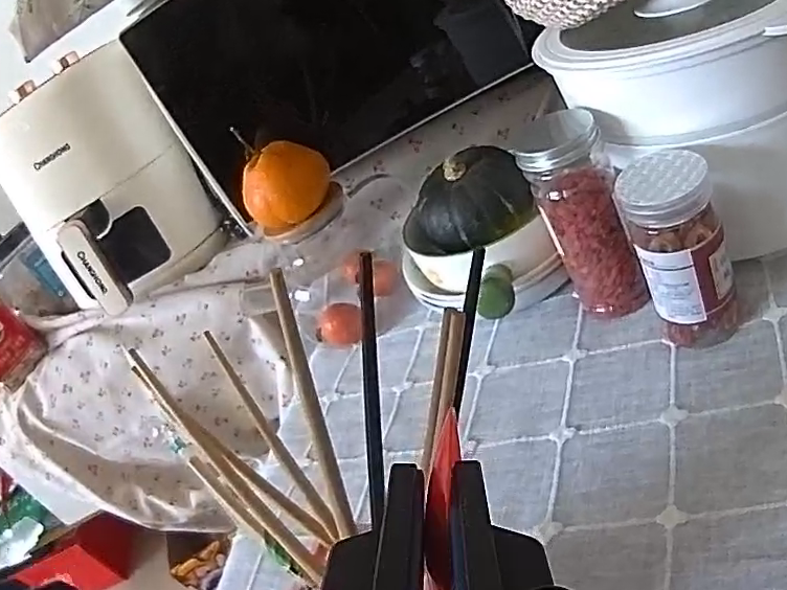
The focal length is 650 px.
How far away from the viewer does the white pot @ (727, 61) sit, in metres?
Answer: 0.326 m.
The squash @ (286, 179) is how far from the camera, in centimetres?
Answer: 51.4 cm.
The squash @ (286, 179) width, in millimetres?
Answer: 75 mm.
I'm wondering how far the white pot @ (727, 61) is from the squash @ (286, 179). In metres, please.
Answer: 0.350 m.
